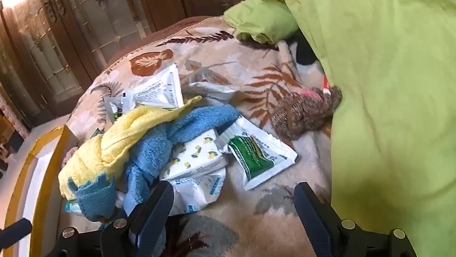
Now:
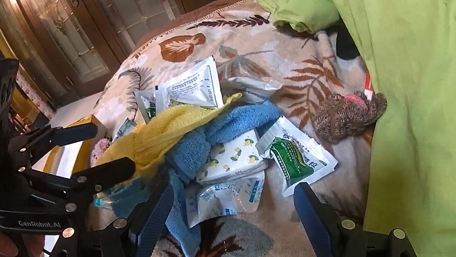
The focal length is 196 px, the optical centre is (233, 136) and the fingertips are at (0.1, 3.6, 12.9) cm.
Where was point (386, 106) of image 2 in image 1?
[341, 97]
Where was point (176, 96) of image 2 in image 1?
[141, 100]
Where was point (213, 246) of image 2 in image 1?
[178, 245]
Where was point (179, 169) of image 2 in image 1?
[142, 167]
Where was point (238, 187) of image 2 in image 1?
[198, 181]
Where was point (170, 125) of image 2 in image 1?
[134, 123]
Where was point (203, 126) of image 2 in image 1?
[164, 124]
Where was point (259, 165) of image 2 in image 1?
[218, 161]
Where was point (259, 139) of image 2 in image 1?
[218, 137]
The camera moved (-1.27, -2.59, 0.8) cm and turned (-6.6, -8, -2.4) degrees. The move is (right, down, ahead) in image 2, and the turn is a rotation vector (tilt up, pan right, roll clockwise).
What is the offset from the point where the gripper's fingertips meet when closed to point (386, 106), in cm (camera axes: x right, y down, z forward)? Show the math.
In image 1: (341, 97)
Lens distortion: noticeable, but triangulation still works here
Corrected for the turn = (341, 97) rotated by (6.6, 8, 2.4) degrees = (386, 74)
Parallax in y = 74 − 106 = -32 px
Pixels from centre = 74 − 136 = -62 px
Depth = (focal length × move down − pixels from centre × move ahead) / parallax = (196 × (-2.59) − (-62) × 0.8) / (-32) = (-507.64 − (-49.6)) / (-32) = -458.04 / (-32) = 14.3 cm
Right of the camera ≈ 14.5 cm
Down from the camera ≈ -2.8 cm
Offset = (right, down, depth) − fingertips = (14.5, -2.8, 14.3) − (0.1, 3.6, 12.9) = (14.4, -6.4, 1.4) cm
Would the fingertips close on that exact spot? no
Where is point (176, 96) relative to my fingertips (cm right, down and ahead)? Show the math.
In image 1: (141, 100)
Lens distortion: noticeable, but triangulation still works here
Corrected for the turn = (141, 100) rotated by (6.6, 8, 2.4) degrees = (172, 75)
Parallax in y = 75 − 96 = -21 px
Pixels from centre = 75 − 136 = -61 px
Depth = (focal length × move down − pixels from centre × move ahead) / parallax = (196 × (-2.59) − (-61) × 0.8) / (-21) = (-507.64 − (-48.8)) / (-21) = -458.84 / (-21) = 21.8 cm
Right of the camera ≈ -6.7 cm
Down from the camera ≈ -4.7 cm
Offset = (right, down, depth) − fingertips = (-6.7, -4.7, 21.8) − (0.1, 3.6, 12.9) = (-6.8, -8.3, 8.9) cm
Would the fingertips close on that exact spot? no
